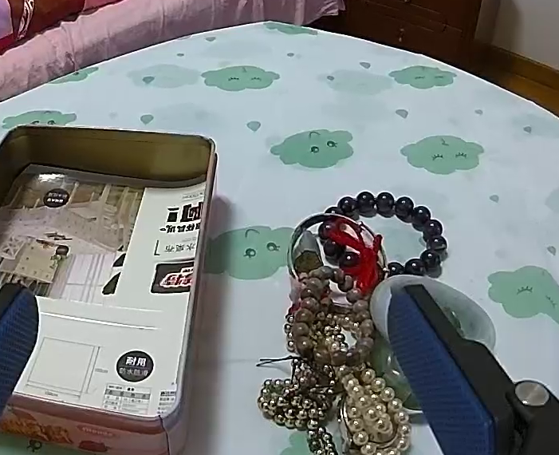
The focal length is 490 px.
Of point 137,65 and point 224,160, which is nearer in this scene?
point 224,160

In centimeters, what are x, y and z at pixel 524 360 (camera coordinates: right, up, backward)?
(13.9, -7.8, -24.6)

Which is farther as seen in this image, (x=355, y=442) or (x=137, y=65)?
(x=137, y=65)

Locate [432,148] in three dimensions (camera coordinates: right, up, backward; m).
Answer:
(0.126, 0.060, -0.385)

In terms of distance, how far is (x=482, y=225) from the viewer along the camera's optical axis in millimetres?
327

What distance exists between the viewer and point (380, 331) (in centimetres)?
23.4

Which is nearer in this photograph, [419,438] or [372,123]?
[419,438]

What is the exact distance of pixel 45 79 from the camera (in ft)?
2.709

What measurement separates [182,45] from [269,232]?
274 millimetres

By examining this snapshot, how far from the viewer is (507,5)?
163.9 cm

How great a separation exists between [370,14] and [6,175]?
1.571 m

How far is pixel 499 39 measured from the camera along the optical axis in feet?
5.723

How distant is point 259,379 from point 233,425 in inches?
1.13

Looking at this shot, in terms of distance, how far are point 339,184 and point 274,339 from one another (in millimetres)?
136

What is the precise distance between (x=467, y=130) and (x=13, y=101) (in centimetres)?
41.4

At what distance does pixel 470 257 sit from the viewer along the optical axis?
0.306 metres

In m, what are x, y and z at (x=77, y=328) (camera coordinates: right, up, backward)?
(-0.107, -0.057, -0.246)

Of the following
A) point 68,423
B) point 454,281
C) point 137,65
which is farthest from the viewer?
point 137,65

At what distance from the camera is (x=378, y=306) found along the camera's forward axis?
0.240m

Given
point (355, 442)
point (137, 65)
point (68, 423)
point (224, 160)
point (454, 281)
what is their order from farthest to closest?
1. point (137, 65)
2. point (224, 160)
3. point (454, 281)
4. point (355, 442)
5. point (68, 423)

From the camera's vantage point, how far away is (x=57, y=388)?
0.217 m

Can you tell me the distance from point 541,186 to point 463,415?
0.331m

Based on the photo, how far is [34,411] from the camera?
0.174 meters
